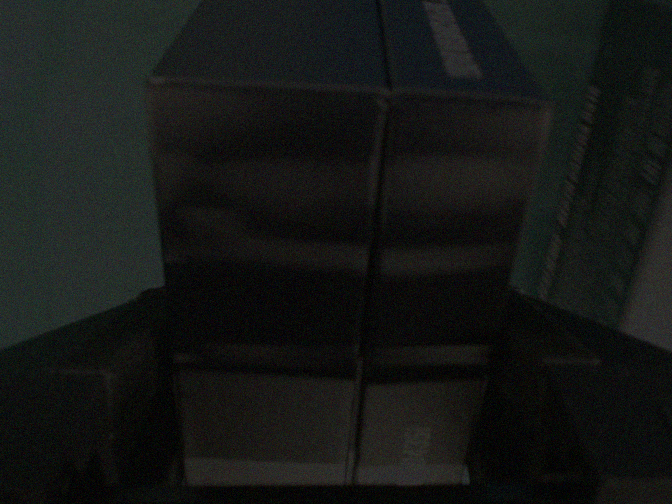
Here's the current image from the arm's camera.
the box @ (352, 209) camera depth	95 mm
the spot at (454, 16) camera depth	119 mm
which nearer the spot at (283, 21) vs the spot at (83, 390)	the spot at (83, 390)
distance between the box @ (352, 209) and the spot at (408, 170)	9 mm
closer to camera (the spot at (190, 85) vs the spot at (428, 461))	the spot at (190, 85)
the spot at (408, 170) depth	92 mm
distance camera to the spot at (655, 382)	87 mm
